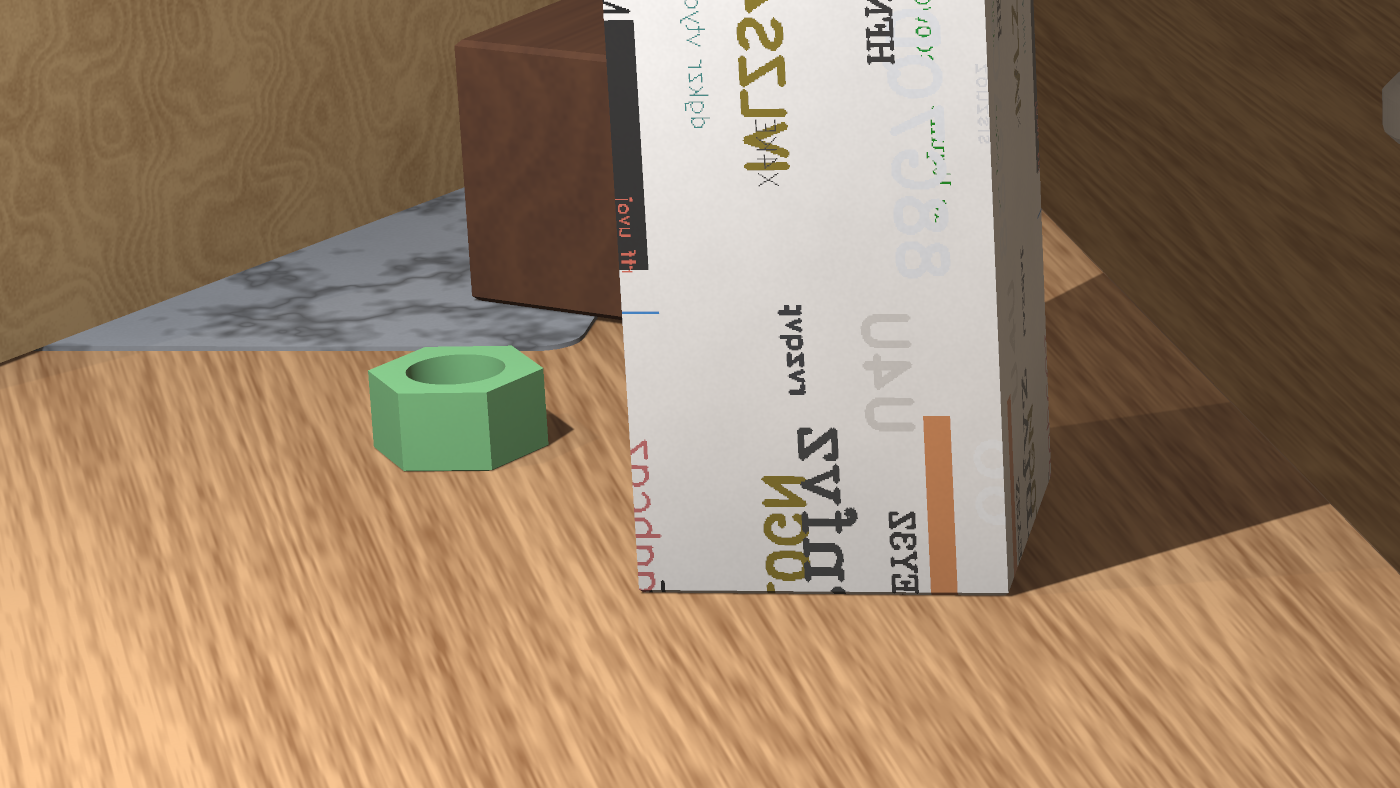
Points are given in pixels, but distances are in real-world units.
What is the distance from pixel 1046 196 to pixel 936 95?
3185 millimetres

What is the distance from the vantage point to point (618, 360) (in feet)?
3.905

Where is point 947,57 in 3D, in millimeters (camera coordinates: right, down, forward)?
(45, -62, 1002)

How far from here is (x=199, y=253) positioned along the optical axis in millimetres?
1257

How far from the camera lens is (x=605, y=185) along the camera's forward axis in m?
1.205

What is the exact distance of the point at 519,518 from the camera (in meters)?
1.092

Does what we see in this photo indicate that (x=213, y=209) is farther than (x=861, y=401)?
Yes

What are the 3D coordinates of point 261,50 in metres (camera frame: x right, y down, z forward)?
(-0.102, -0.080, 1.264)

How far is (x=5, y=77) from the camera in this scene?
1.199m

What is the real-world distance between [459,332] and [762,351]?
198 millimetres

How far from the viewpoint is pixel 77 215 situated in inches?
48.15

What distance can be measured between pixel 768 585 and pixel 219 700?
110 millimetres

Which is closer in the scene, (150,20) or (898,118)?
(898,118)

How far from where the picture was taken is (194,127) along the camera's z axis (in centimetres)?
125.0

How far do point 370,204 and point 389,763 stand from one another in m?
0.353

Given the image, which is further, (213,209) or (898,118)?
(213,209)

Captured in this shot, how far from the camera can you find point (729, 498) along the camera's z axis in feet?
3.400
